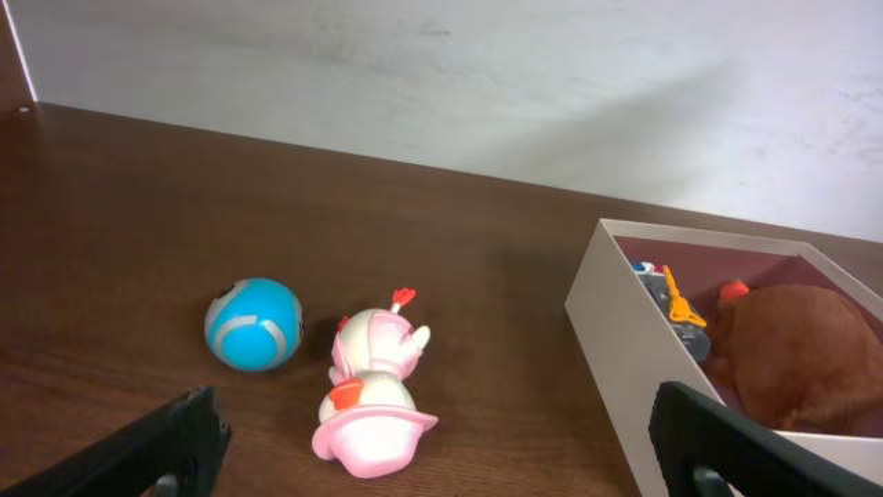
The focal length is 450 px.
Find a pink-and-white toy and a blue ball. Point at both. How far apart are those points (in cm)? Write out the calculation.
Pink-and-white toy: at (373, 427), depth ≈ 22.7 cm
Blue ball: at (255, 311), depth ≈ 26.5 cm
Gap across the image ≈ 9.3 cm
Depth gap = 26.5 − 22.7 = 3.8 cm
Distance = √(gap across the image² + depth gap²) = √(9.3² + 3.8²) = 10.0 cm
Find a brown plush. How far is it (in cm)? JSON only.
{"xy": [795, 354], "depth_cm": 30.1}
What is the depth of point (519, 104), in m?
0.58
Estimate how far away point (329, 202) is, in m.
0.50
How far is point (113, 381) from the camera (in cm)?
27.4
